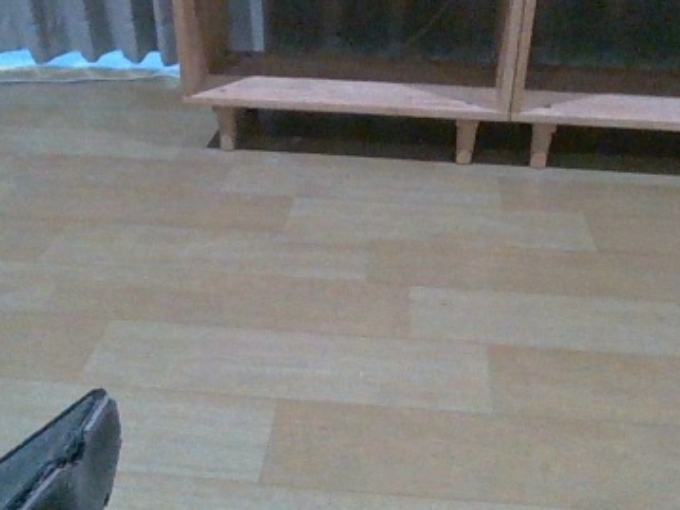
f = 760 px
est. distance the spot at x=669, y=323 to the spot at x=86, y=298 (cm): 77.6
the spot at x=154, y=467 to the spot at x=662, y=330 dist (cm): 65.2
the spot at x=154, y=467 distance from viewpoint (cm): 76.7
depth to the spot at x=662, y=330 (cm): 97.3
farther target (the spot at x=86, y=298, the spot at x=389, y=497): spot at x=86, y=298
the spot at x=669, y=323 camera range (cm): 98.5
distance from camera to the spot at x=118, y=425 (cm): 10.4
